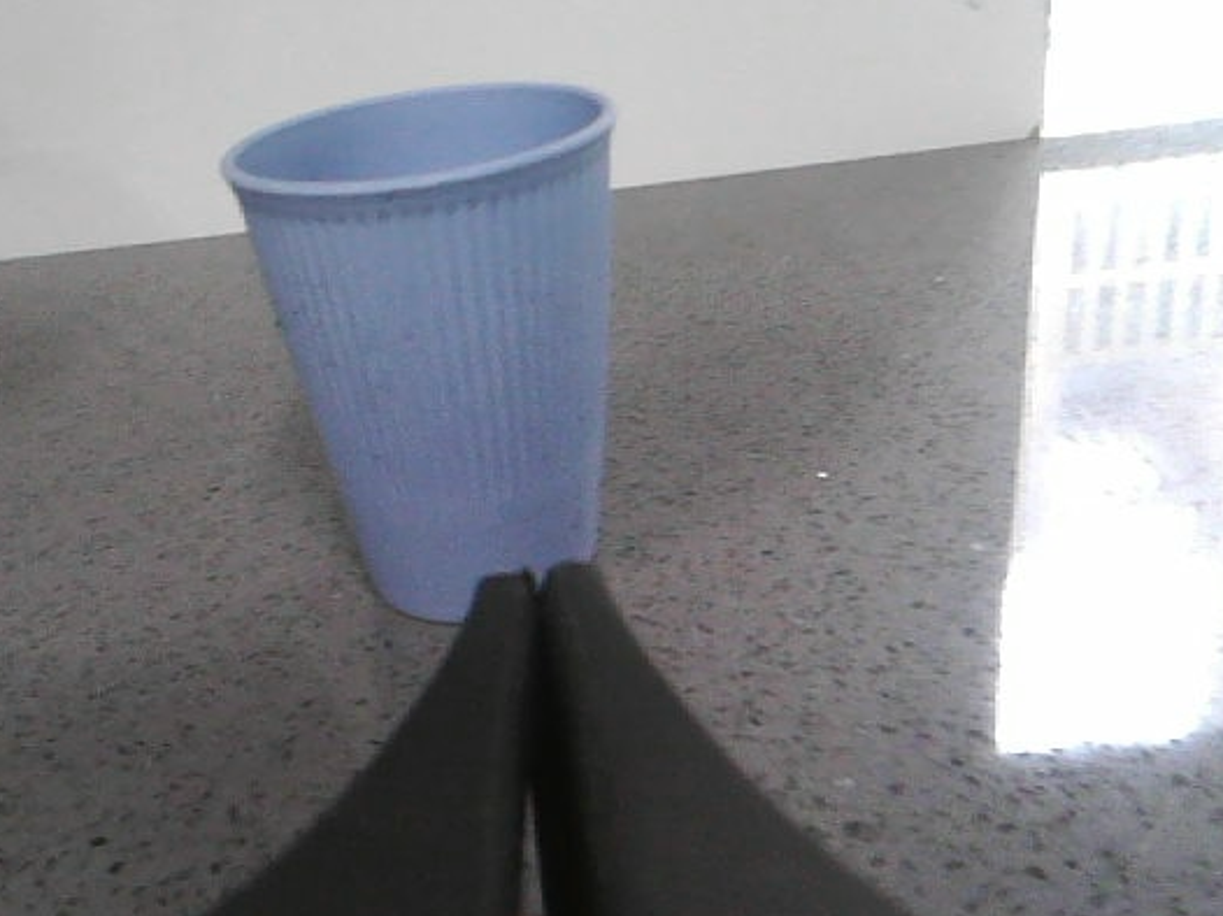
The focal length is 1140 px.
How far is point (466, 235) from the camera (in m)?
0.212
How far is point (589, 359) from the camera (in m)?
0.245
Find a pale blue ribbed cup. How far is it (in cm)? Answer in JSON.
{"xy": [431, 226], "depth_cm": 20.9}
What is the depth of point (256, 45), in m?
0.525
